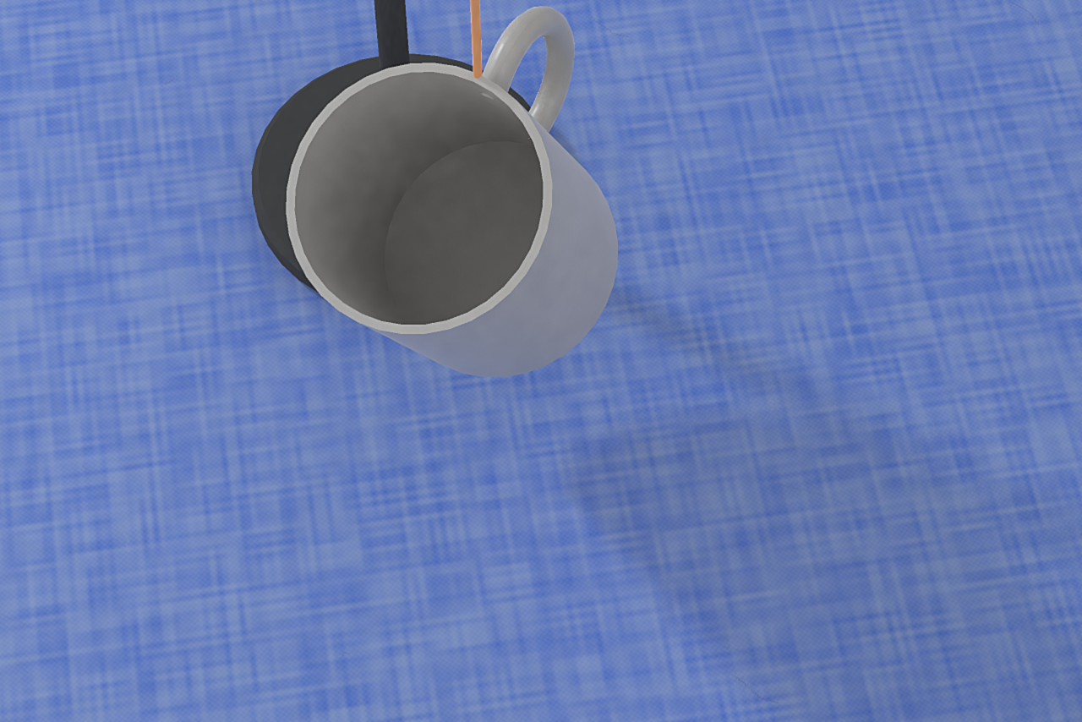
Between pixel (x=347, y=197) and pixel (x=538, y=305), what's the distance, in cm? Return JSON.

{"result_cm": 8.6}

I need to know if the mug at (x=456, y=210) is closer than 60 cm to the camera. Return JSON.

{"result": false}

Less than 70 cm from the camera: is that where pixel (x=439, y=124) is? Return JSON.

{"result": false}

